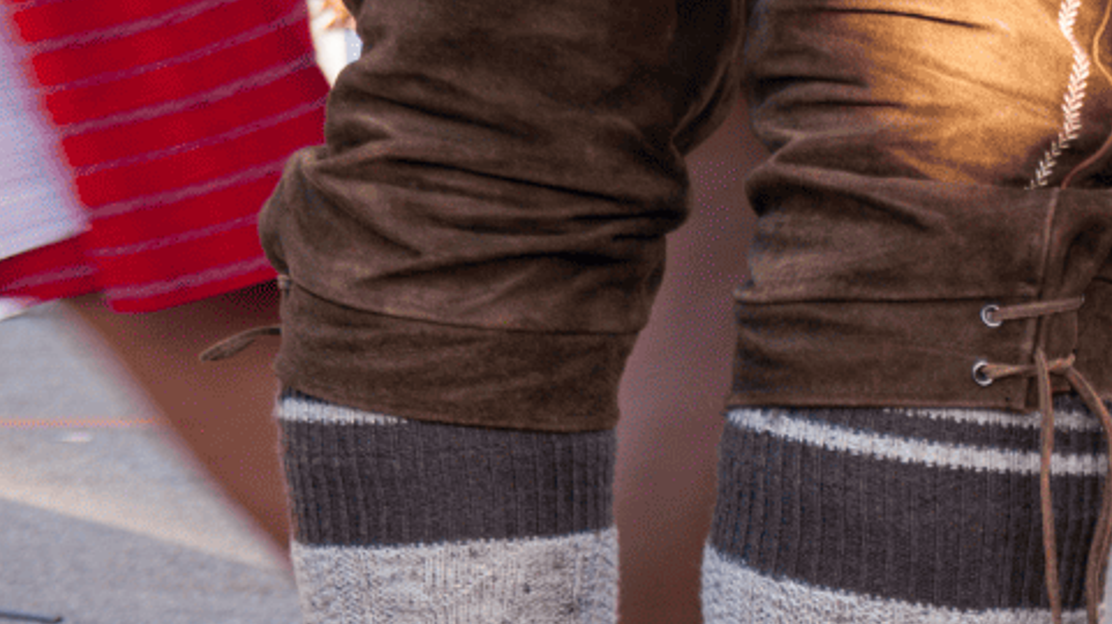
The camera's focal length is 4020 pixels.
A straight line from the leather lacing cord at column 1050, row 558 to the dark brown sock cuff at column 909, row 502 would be 0.06 m long.
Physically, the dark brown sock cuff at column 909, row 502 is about 0.15 m in length.
